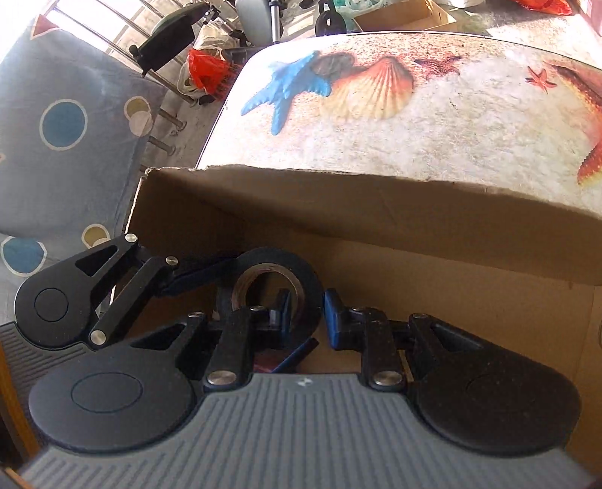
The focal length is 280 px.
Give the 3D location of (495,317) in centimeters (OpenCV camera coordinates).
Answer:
(12.9, 6.0, 15.2)

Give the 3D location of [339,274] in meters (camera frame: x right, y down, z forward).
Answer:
(0.026, 0.035, 0.215)

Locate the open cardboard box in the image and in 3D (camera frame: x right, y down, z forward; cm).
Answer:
(376,187), at (2.7, -1.6, 10.5)

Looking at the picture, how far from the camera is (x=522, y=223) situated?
0.084 metres

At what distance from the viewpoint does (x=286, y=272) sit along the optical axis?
0.159 meters

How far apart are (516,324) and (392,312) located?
9.3 centimetres

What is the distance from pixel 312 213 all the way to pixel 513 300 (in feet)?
0.492

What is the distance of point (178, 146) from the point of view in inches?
51.74

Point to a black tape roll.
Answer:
(301, 271)

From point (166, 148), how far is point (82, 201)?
1.732 feet

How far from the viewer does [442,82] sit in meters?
0.212

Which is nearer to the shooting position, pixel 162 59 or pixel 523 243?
pixel 523 243

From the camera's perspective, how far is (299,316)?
0.474 ft

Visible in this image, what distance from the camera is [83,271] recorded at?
0.114 metres

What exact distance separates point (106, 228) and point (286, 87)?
1.180 m

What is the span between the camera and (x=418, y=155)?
0.209m

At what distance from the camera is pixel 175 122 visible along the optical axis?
1.315 m

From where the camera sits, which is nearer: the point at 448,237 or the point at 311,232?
the point at 448,237

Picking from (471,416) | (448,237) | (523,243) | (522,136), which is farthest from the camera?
(522,136)
